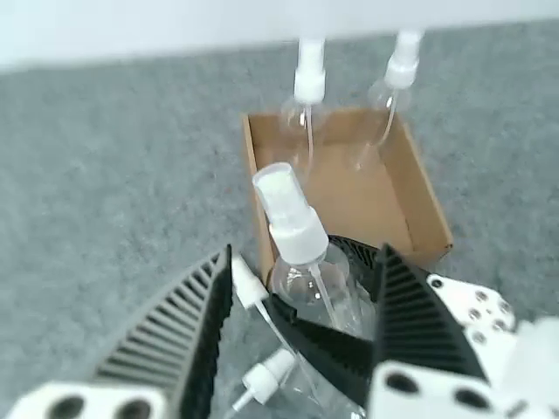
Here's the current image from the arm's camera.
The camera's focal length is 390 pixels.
What's the length of the vector from the box at <367, 200> to the spot at <210, 300>? 330 millimeters
the depth at the spot at <86, 91>? 472 millimeters
Say which is more distant from the camera: the spot at <1, 333> or the spot at <198, 188>. the spot at <198, 188>
Is the spot at <234, 229> less than 200 millimeters away from where the picture was taken? no
Judging from the image, how far is the spot at <1, 333> from the spot at <198, 188>? 208 millimeters
Find the depth of the box at <367, 200>. 414 millimeters
